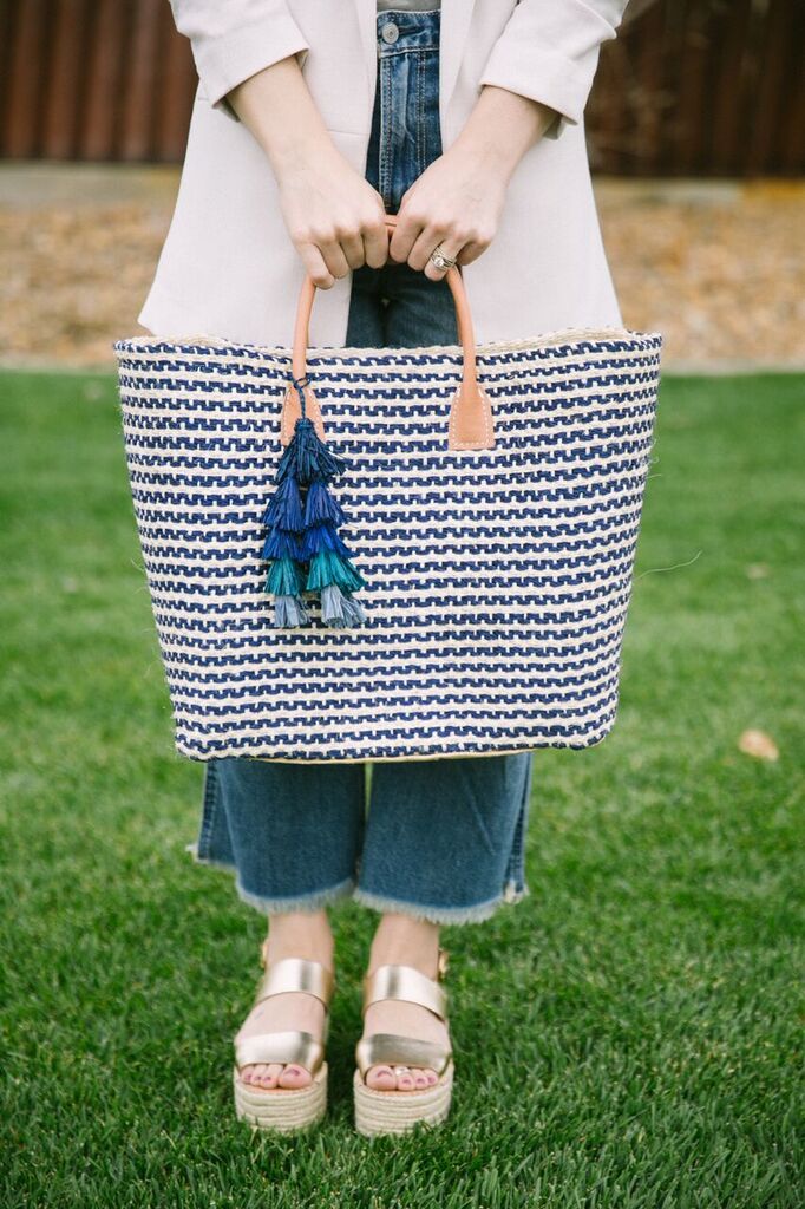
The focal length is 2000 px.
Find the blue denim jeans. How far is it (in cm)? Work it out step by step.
Position in the image: (385, 801)
Opposite edges: (370, 902), (413, 17)
Size in the image = sqrt((413 - 370)**2 + (902 - 17)**2) = 886 px
True size ~ 89.7 cm
Depth = focal length * true size / size in the image = 2000 * 89.7 / 886 = 202.5 cm
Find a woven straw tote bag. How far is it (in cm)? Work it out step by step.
Position in the image: (390, 535)
Opposite edges: (143, 544), (636, 524)
Size in the image = sqrt((636 - 143)**2 + (544 - 524)**2) = 493 px
True size ~ 44.5 cm
Depth = focal length * true size / size in the image = 2000 * 44.5 / 493 = 180.5 cm
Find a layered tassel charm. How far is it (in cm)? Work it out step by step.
Position in the image: (308, 535)
Opposite edges: (296, 380), (325, 623)
Size in the image = sqrt((325 - 296)**2 + (623 - 380)**2) = 245 px
True size ~ 21.7 cm
Depth = focal length * true size / size in the image = 2000 * 21.7 / 245 = 177.1 cm
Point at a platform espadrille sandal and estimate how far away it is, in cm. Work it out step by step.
Position in the image: (286, 1050)
Opposite edges: (275, 1126), (300, 958)
Size in the image = sqrt((300 - 275)**2 + (1126 - 958)**2) = 170 px
True size ~ 17.1 cm
Depth = focal length * true size / size in the image = 2000 * 17.1 / 170 = 201.2 cm
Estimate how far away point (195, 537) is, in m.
1.782
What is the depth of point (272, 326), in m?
1.885
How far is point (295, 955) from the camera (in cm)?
208.0
